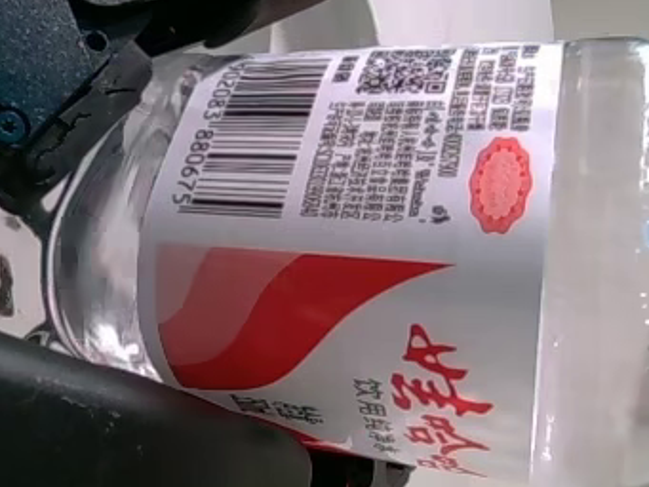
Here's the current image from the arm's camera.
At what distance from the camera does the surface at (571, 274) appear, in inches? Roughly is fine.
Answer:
It's roughly 3in from the lens.
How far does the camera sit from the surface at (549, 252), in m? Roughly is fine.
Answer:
I'd say 0.08m.
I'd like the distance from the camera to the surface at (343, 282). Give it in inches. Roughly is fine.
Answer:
Estimated at 3in.
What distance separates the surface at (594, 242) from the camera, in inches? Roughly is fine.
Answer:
Looks like 3in.
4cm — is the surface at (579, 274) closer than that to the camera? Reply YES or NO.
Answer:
NO
